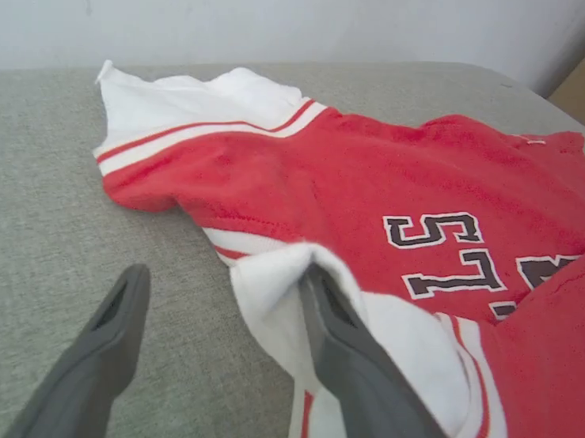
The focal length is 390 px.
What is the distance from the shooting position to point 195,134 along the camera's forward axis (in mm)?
189

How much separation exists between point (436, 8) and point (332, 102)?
0.429 m

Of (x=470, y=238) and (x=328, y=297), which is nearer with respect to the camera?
(x=328, y=297)

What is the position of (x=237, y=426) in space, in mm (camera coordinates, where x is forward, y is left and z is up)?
(130, 19, -70)

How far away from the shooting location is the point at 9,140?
0.190 meters

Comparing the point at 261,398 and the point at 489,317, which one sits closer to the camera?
the point at 261,398

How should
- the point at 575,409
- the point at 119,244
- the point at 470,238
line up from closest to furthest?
the point at 119,244 < the point at 575,409 < the point at 470,238

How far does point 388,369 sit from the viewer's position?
0.241 ft

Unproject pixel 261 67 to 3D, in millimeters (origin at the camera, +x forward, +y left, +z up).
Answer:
(349, 28, 135)

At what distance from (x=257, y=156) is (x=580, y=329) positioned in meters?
0.185

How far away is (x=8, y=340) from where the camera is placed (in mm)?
121

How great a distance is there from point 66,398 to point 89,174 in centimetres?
15.2

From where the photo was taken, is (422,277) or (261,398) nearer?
(261,398)

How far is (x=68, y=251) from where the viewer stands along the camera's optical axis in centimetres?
15.2

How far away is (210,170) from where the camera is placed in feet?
0.564

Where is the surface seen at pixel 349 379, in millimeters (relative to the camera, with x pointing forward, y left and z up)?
(75, -11, -30)

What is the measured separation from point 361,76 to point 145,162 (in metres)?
0.273

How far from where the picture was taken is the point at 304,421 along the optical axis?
5.39 inches

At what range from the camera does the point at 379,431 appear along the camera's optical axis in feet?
0.214

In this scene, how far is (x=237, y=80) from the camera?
273 mm

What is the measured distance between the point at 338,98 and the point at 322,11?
0.260m

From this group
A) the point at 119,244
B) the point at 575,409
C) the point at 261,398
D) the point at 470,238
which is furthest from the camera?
the point at 470,238

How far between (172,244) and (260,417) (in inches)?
3.13
